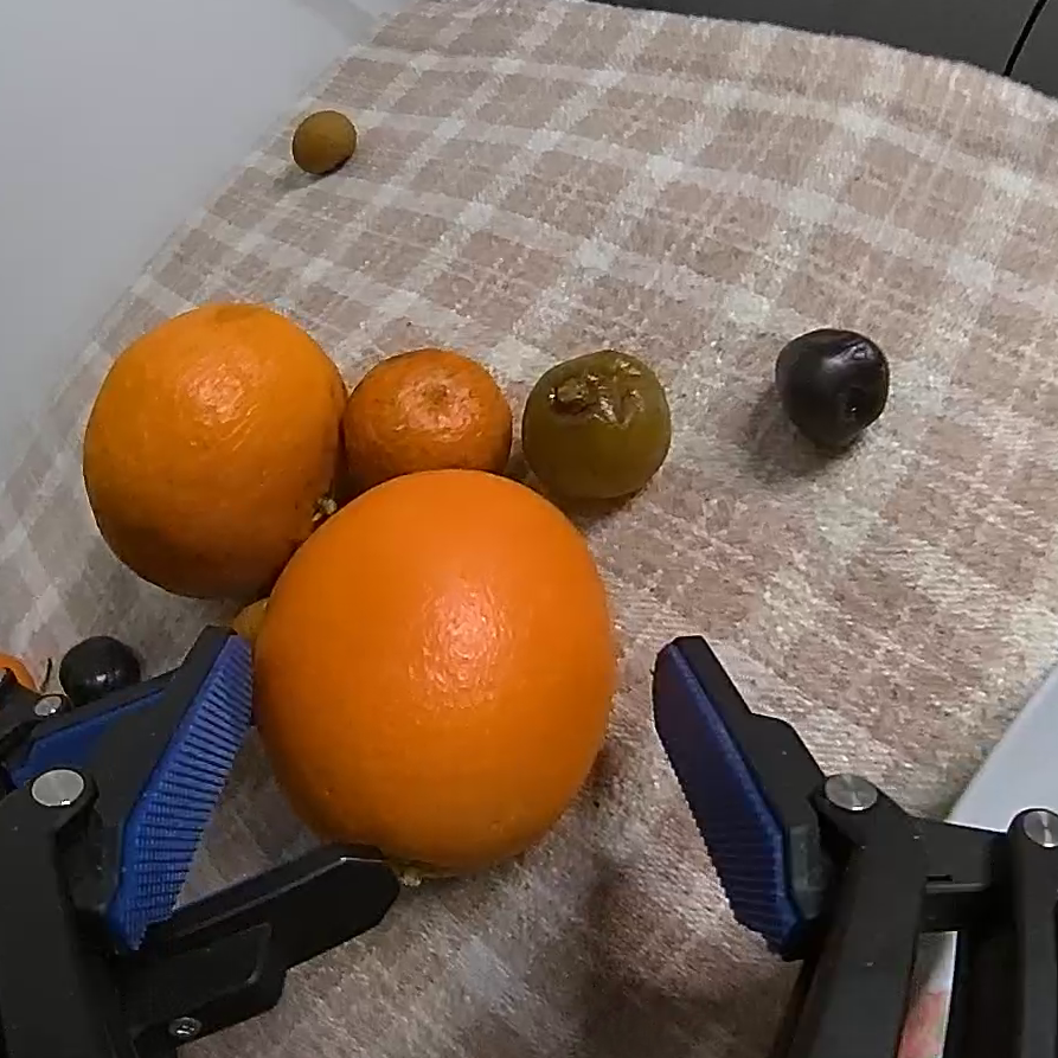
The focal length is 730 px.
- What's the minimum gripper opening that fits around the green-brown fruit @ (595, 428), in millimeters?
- 33 millimeters.
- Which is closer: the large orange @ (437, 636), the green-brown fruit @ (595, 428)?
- The large orange.
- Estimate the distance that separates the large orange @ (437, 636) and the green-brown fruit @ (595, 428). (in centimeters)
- 6.0 centimeters.
